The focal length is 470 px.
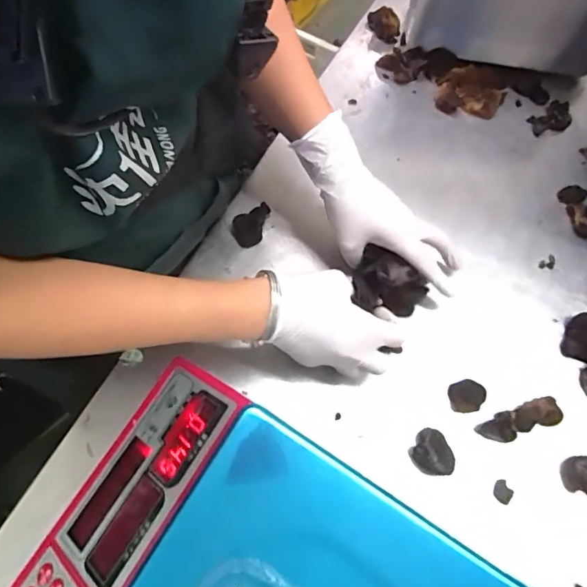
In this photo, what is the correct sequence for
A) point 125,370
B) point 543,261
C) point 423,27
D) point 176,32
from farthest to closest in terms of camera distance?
point 423,27 > point 543,261 > point 125,370 > point 176,32

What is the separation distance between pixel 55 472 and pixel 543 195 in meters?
0.581

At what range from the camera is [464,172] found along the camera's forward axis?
1.817ft

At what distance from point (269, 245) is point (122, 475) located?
0.258 metres

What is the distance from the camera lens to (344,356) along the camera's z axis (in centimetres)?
39.5

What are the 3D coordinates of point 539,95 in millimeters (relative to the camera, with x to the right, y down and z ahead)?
(306, -252, 592)

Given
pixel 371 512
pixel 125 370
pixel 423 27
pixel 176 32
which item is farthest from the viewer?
pixel 423 27

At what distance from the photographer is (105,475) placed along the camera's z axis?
15.29 inches

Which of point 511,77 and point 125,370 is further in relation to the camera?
point 511,77

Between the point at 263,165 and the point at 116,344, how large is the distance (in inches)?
12.37

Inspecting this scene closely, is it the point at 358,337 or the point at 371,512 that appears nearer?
the point at 371,512

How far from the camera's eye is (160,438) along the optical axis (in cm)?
38.5

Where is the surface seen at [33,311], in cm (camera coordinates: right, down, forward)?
(-16.4, 1.0, 28.5)

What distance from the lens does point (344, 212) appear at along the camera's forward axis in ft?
1.366

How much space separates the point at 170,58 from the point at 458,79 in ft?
1.618

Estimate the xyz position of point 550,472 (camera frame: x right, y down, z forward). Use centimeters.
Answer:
(22.7, 15.6, 45.3)

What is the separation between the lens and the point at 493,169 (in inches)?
21.99

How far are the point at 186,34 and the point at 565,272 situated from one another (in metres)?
0.457

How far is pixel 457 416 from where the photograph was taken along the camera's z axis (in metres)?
0.460

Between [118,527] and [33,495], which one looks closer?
[118,527]

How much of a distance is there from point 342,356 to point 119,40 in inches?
11.07

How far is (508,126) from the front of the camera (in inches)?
22.74

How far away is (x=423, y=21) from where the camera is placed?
55.8 cm
